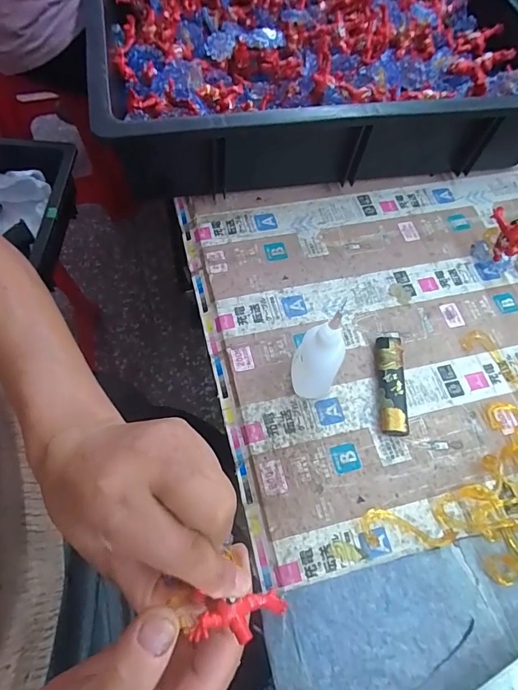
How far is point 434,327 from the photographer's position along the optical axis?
14.92 inches

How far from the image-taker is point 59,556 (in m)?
0.378

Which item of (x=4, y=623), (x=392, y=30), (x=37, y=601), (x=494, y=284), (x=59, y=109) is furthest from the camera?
(x=59, y=109)

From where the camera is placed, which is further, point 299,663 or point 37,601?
point 37,601

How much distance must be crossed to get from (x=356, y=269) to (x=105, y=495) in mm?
292

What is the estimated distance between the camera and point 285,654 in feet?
0.882

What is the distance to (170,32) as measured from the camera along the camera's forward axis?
429mm

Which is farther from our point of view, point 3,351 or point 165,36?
point 165,36

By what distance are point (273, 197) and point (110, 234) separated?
957 mm

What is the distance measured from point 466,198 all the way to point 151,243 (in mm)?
951

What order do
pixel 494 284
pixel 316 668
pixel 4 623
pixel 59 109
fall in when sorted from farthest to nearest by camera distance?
pixel 59 109 → pixel 494 284 → pixel 4 623 → pixel 316 668

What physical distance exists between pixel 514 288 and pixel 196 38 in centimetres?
41.2

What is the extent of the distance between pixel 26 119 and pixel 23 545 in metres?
1.411

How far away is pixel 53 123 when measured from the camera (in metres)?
1.297

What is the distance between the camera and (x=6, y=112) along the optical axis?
4.289 feet

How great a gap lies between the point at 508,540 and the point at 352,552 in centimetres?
10.8

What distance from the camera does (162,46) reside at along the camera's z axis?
17.02 inches

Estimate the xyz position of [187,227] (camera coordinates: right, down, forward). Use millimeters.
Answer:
(-69, -113, 412)

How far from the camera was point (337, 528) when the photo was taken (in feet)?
0.993

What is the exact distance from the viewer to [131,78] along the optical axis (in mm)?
406

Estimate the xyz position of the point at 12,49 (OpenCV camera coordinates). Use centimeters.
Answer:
(-47.5, -56.9, 81.1)

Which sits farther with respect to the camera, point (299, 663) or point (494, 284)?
point (494, 284)

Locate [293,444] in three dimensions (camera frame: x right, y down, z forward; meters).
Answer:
(0.025, 0.073, 0.326)
